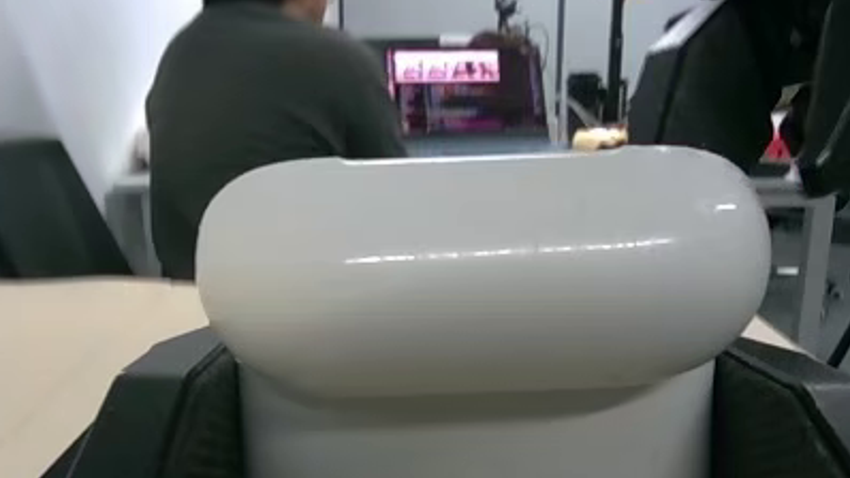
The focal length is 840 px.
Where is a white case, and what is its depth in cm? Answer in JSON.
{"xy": [481, 359], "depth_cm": 7.7}
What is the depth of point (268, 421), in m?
0.09
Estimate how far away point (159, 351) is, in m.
0.09
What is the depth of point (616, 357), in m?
0.08
